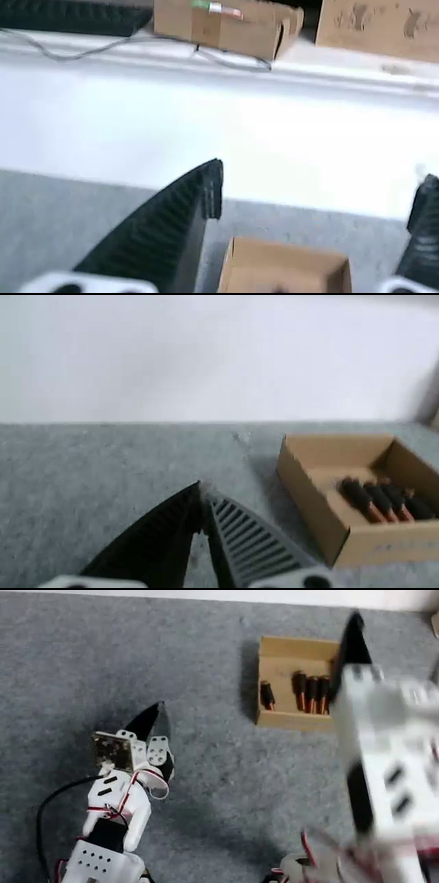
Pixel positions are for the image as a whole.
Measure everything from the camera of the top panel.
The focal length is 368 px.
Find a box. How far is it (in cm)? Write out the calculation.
Pixel: (284, 265)
Edges: (222, 266), (350, 266)
Size in the image = 350 - 222 = 128 px
Physical size: about 16.5 cm
Distance from the camera = focal length * physical size / size in the image = 368 * 16.5 / 128 = 47.4 cm
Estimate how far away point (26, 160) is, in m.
0.64
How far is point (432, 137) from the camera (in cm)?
55.6
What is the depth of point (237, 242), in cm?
49.5
